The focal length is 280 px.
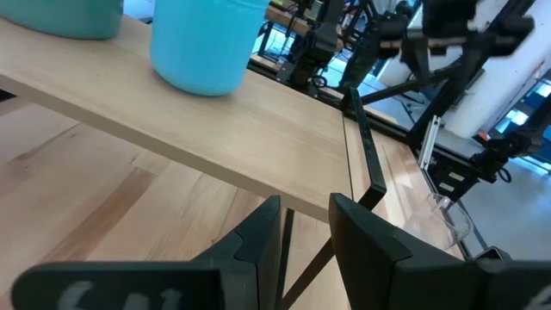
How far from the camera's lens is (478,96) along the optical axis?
396.2 centimetres

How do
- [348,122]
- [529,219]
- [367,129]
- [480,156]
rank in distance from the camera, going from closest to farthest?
1. [367,129]
2. [348,122]
3. [480,156]
4. [529,219]

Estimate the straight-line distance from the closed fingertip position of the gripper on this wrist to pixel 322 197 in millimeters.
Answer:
93

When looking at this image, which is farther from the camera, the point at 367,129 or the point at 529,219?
the point at 529,219

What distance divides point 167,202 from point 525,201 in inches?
149.21

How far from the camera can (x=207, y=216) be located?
13.20 inches

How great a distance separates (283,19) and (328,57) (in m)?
1.537

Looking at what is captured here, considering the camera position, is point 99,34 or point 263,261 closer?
point 263,261

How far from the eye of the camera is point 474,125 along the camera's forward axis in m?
4.042

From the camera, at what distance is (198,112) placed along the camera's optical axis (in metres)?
0.225

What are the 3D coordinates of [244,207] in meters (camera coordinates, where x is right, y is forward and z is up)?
(-0.045, 0.371, -0.065)

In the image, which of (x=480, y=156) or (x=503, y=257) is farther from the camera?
(x=480, y=156)

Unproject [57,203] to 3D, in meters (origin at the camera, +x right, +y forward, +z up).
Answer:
(-0.220, 0.275, -0.045)

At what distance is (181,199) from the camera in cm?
34.0

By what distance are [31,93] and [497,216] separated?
3018 millimetres

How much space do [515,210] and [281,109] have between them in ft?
10.720

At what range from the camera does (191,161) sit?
0.612 feet

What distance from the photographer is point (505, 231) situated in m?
2.185

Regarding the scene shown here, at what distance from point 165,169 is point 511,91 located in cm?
475.5

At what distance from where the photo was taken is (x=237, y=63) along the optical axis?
0.241 m

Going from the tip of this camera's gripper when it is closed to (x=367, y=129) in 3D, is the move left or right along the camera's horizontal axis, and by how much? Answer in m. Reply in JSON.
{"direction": "right", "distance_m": 0.068}

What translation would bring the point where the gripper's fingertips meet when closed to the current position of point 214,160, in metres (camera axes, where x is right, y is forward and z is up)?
(-0.052, 0.077, 0.018)

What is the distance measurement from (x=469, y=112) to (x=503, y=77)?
583mm

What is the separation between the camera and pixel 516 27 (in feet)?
1.158

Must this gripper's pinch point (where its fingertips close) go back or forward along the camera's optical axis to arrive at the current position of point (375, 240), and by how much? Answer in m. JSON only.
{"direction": "back", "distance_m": 0.042}

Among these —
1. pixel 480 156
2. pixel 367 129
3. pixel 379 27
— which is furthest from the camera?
pixel 480 156

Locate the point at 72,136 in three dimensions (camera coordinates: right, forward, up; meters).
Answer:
(-0.260, 0.350, 0.028)
